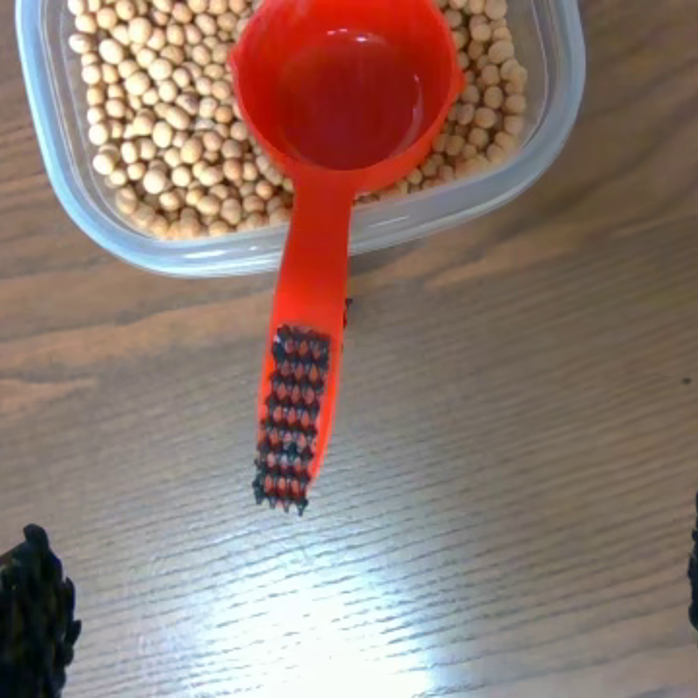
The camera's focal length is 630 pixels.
Q: Operator question: how far should I jog the arm left/right and up/down to center on the scoop at (348, 76)?
A: left: 0.4cm, up: 6.6cm
Q: how much further forward from fingertips to the scoop at (348, 76)
A: 15.0cm
